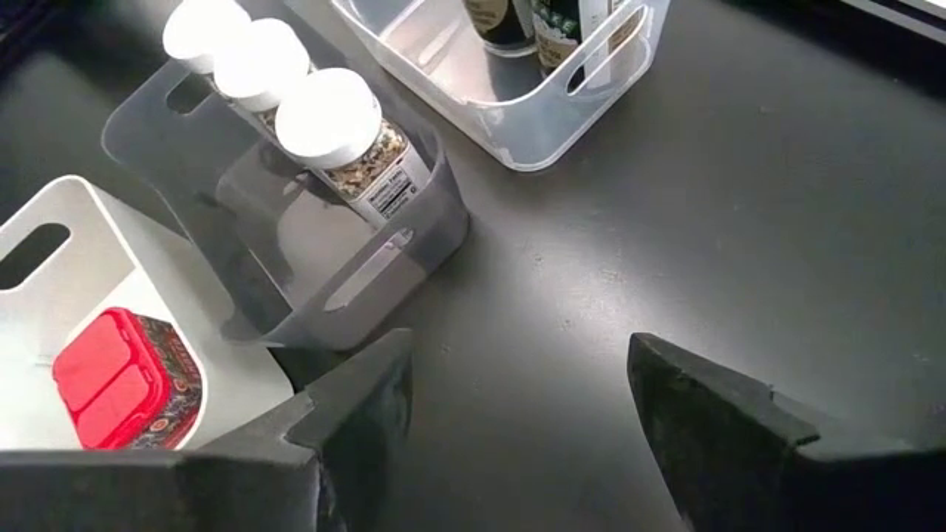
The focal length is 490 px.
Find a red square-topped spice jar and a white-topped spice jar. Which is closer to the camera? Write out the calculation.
Red square-topped spice jar: at (126, 374), depth ≈ 22.9 cm
White-topped spice jar: at (336, 133), depth ≈ 20.4 cm
Comparison: 20.4 < 22.9
Answer: white-topped spice jar
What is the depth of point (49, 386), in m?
0.327
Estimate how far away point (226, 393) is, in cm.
23.6
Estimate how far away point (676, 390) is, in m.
0.089
